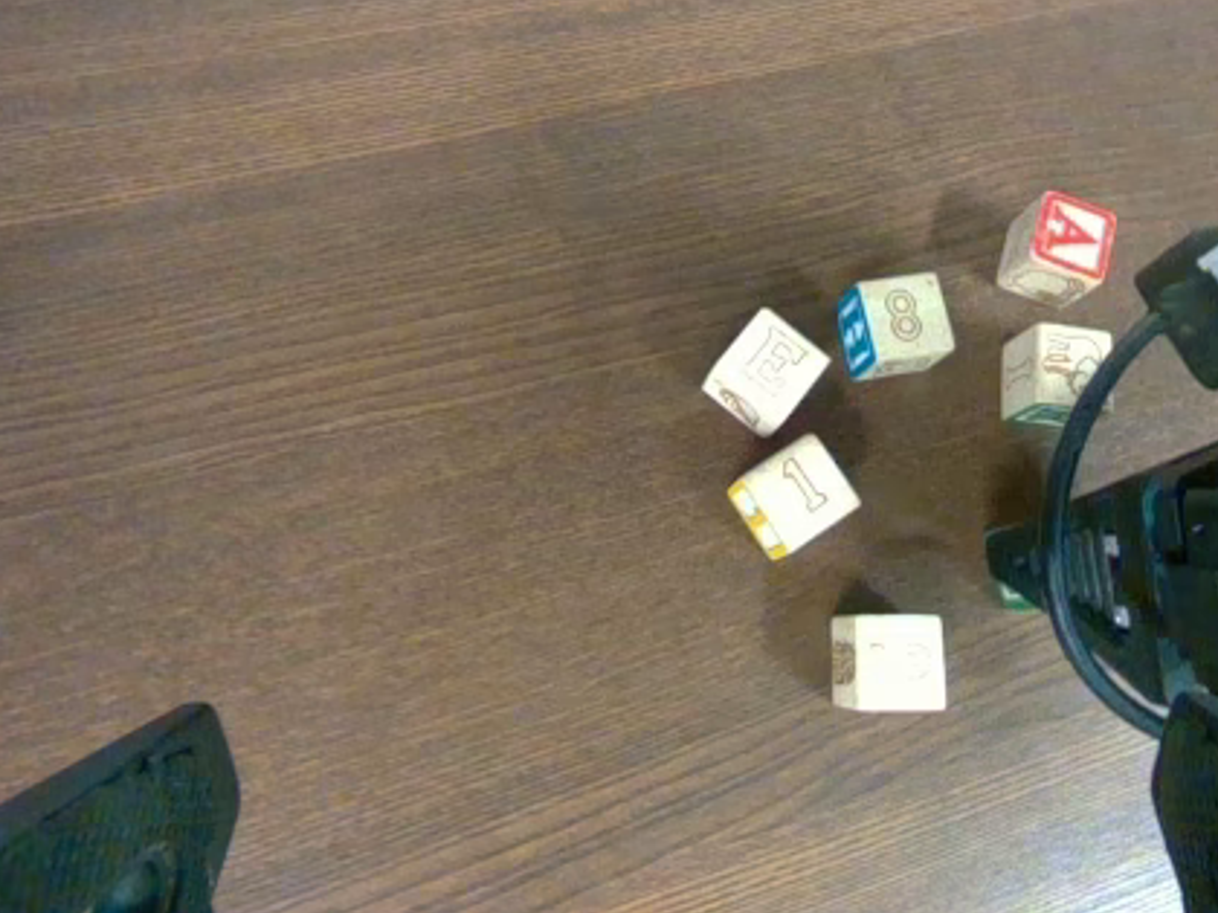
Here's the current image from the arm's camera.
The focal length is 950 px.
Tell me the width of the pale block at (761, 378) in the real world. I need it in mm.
Close to 29 millimetres.
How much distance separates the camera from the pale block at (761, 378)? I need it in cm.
Around 32.4 centimetres.
